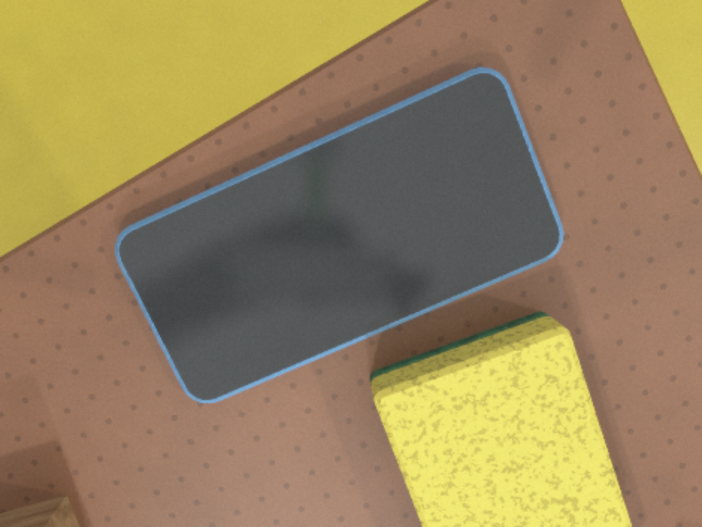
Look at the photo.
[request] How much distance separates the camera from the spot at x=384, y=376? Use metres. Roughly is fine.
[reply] 0.24m
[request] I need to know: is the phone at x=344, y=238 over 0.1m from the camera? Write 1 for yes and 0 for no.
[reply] 1
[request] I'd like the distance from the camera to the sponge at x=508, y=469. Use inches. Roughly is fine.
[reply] 9in
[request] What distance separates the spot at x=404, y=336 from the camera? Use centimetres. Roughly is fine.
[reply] 25cm
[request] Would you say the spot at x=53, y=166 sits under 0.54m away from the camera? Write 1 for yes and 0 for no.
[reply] 0
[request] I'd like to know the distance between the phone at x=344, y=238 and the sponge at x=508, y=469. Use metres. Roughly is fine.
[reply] 0.10m
